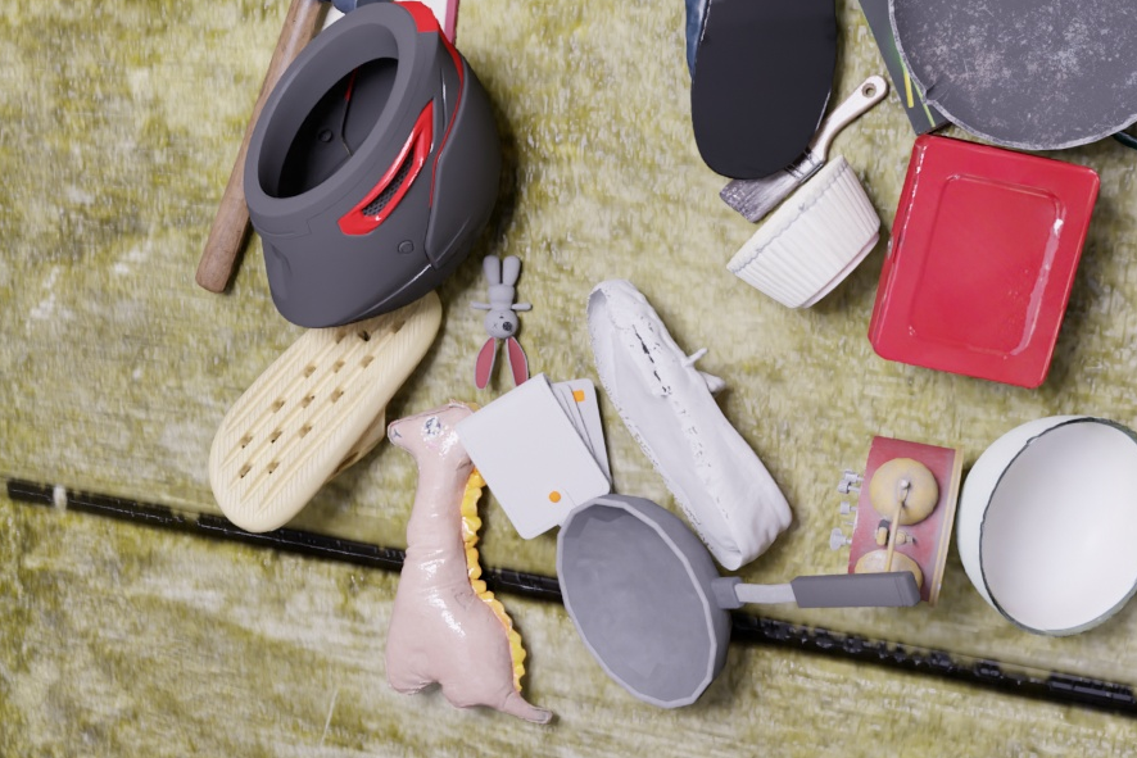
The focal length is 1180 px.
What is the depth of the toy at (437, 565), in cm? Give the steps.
Edge pixels: (453, 403), (539, 724)
Physical size ≈ 28.6 cm
Size in the image = √((539 - 453)² + (724 - 403)²) = 332 px
Depth = focal length · physical size / size in the image = 1180 · 28.6 / 332 = 101.7 cm
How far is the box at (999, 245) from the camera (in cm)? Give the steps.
Edge pixels: (1004, 149), (952, 373)
Physical size ≈ 15.9 cm
Size in the image = √((1004 - 952)² + (373 - 149)²) = 230 px
Depth = focal length · physical size / size in the image = 1180 · 15.9 / 230 = 81.6 cm
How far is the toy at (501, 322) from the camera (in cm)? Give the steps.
Edge pixels: (509, 255), (515, 385)
Physical size ≈ 10.9 cm
Size in the image = √((515 - 509)² + (385 - 255)²) = 130 px
Depth = focal length · physical size / size in the image = 1180 · 10.9 / 130 = 98.9 cm
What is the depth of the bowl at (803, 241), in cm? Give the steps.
Edge pixels: (737, 277), (853, 169)
Physical size ≈ 11.5 cm
Size in the image = √((853 - 737)² + (277 - 169)²) = 158 px
Depth = focal length · physical size / size in the image = 1180 · 11.5 / 158 = 85.9 cm
